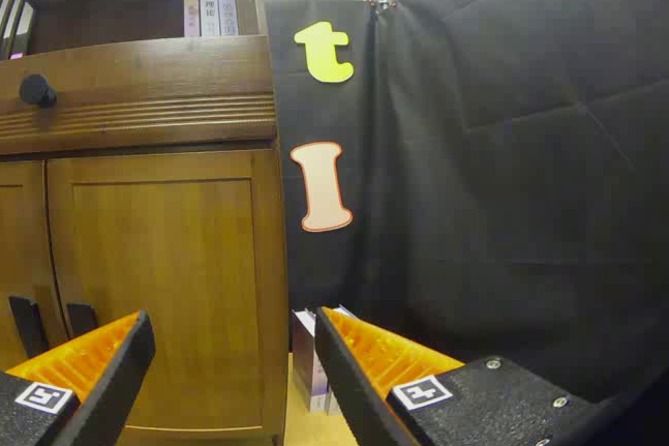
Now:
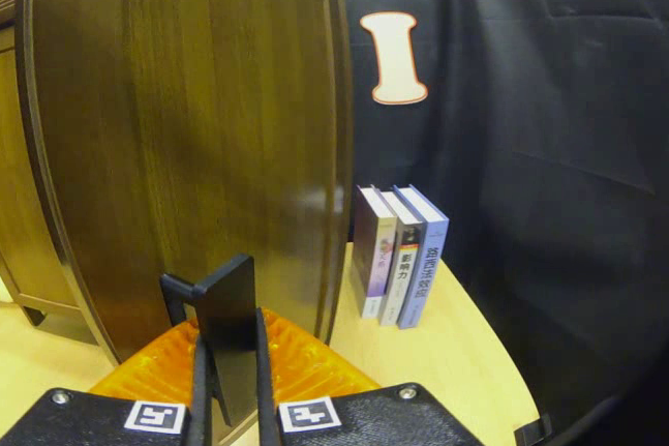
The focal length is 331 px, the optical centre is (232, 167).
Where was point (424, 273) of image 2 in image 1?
hidden
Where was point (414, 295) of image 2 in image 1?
hidden
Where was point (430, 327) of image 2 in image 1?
hidden
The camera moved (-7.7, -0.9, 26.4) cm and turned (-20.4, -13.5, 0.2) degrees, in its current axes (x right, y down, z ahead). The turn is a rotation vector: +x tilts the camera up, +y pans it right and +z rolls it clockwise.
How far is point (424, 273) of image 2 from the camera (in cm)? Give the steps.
Match in image 1: hidden, so can't triangulate
Depth by eye ~ 28.0 cm
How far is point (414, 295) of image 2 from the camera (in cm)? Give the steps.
Match in image 1: hidden, so can't triangulate
Depth by eye ~ 28.9 cm
